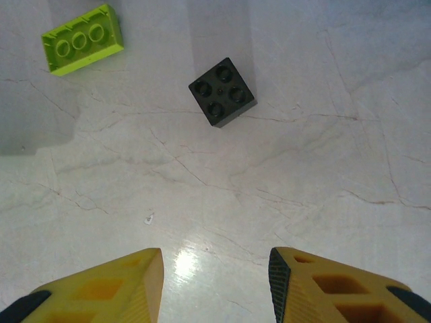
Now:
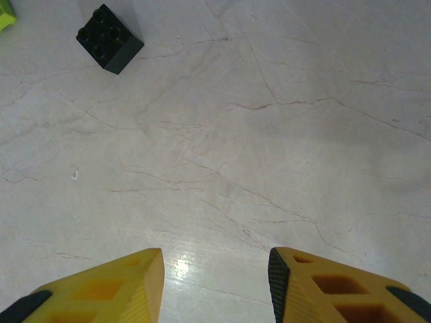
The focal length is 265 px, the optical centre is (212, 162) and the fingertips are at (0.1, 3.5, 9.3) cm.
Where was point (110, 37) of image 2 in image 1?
[229, 96]
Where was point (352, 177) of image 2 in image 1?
out of view
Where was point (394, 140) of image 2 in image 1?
out of view
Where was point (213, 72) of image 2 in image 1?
[331, 151]
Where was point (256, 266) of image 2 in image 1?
out of view
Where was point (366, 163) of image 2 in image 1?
out of view
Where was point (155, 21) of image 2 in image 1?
[275, 81]
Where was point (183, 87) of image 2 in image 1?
[292, 158]
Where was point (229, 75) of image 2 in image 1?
[349, 159]
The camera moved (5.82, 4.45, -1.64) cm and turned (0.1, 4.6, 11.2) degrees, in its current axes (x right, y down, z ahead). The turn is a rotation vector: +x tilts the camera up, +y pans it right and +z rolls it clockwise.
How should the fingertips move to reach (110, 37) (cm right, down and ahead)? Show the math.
Match in image 1: (229, 96)
Lens distortion: small
With the camera's turn undone = (229, 96) rotated by (-0.1, -4.6, -11.2) degrees = (195, 97)
Disparity in x = 195 - 110 = 85 px
Pixels from centre = 195 - 212 = -17 px
Depth = (focal length · move right - pixels from centre · move ahead) / disparity = (265 · 5.82 - (-17) · (-1.64)) / 85 = (1542.3 - 27.88) / 85 = 1514.42 / 85 = 17.8 cm
Right of the camera = (x - centre x) · depth / focal length = (110 - 212) · 17.8 / 265 = -6.9 cm
Down from the camera = (y - centre y) · depth / focal length = (37 - 162) · 17.8 / 265 = -8.4 cm
From the fingertips = (right, down, depth) - fingertips = (-6.9, -8.4, 17.8) - (0.1, 3.5, 9.3) = (-7.0, -11.9, 8.5) cm
Is that point where the fingertips would close? no
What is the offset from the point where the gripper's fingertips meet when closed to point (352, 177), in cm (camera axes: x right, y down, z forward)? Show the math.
Match in image 1: out of view, so can't triangulate
Depth ≈ 17.9 cm
Right of the camera = (x - centre x) · depth / focal length = (352 - 212) · 17.9 / 265 = 9.5 cm
Down from the camera = (y - centre y) · depth / focal length = (177 - 162) · 17.9 / 265 = 1.0 cm
From the fingertips = (right, down, depth) - fingertips = (9.5, 1.0, 17.9) - (0.1, 3.5, 9.3) = (9.4, -2.5, 8.6) cm
Is that point where the fingertips would close? no
